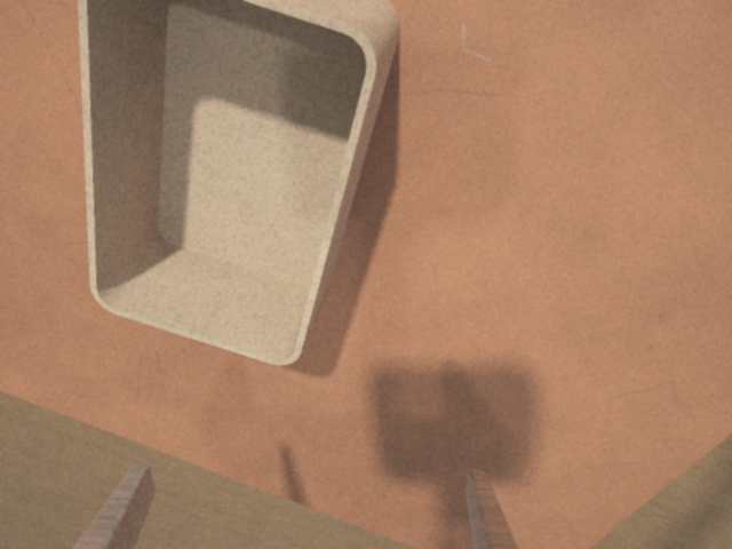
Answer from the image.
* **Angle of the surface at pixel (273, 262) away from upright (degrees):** 90
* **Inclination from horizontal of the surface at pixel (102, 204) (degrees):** 90
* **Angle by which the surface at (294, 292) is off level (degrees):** 90
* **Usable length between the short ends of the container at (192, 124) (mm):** 91
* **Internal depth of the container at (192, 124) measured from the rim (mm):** 36
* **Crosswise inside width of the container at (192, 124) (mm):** 58
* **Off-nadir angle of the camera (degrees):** 35
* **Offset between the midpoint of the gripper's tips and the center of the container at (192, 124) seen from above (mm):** 58
